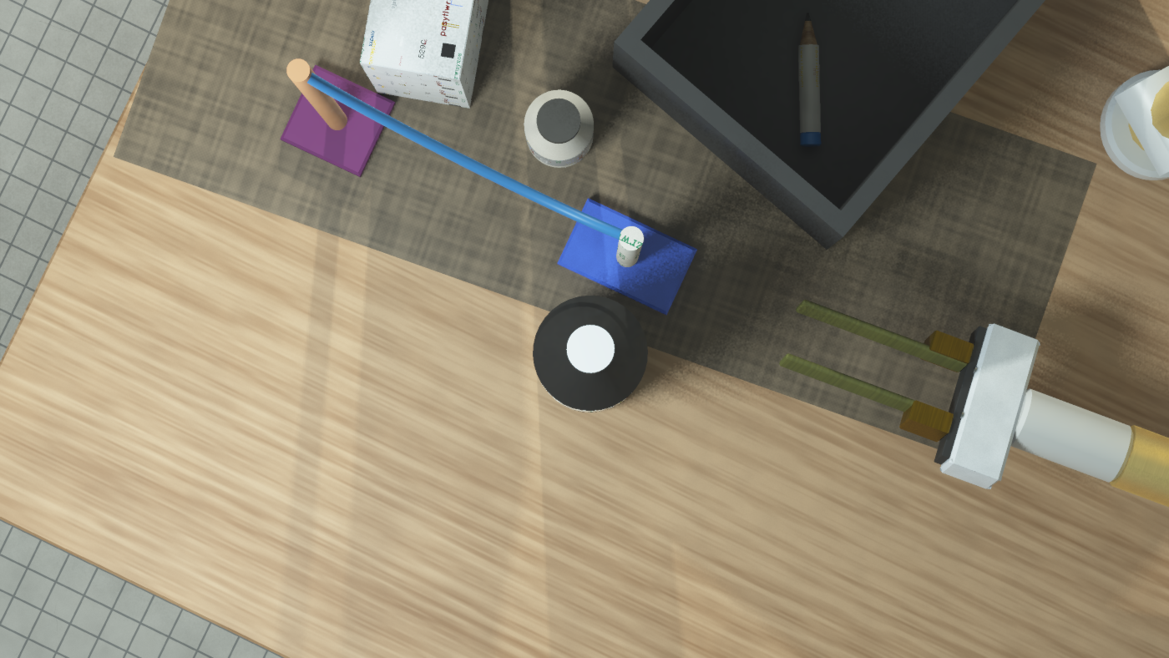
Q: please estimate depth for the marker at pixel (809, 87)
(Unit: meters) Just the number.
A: 2.67
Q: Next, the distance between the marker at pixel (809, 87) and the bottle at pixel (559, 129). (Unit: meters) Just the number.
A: 0.20
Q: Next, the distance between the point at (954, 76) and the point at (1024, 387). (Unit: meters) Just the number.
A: 0.22
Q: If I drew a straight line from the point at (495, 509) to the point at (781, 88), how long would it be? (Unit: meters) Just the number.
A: 0.36
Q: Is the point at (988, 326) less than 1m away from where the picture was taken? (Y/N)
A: N.
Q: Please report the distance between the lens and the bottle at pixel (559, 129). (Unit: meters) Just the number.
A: 2.57
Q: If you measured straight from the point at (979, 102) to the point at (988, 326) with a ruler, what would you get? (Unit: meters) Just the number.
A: 0.18
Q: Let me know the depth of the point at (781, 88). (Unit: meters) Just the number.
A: 2.68
